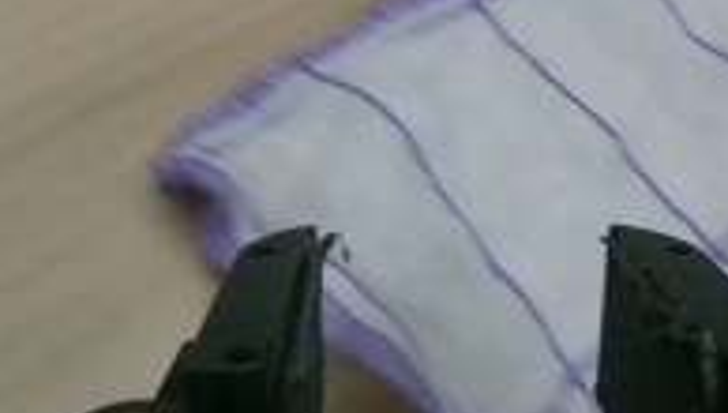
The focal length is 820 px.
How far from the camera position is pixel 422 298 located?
0.495 feet

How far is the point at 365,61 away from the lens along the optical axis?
0.178 metres

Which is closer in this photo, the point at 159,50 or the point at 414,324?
the point at 414,324

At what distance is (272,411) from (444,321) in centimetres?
8.1

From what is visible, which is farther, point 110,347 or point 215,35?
point 215,35

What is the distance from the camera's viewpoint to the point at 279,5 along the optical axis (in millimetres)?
182

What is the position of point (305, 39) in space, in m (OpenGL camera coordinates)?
(-0.012, 0.036, -0.179)

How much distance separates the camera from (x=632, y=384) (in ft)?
0.293

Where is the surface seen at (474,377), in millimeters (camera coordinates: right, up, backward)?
(20, -31, -144)

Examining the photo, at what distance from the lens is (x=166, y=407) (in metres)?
0.072

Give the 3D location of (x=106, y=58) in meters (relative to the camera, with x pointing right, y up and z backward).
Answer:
(-0.051, 0.030, -0.167)

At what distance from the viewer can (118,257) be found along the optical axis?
145 mm

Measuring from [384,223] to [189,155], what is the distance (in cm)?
4.0

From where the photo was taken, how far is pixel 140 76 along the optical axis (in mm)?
166

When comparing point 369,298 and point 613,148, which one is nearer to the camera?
point 369,298

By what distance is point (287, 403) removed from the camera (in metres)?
0.076

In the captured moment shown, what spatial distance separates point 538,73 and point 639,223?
42 mm

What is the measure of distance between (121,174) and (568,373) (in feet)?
0.297

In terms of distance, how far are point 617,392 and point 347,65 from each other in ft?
0.339

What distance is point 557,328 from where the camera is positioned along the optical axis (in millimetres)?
152

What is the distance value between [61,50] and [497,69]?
92 mm
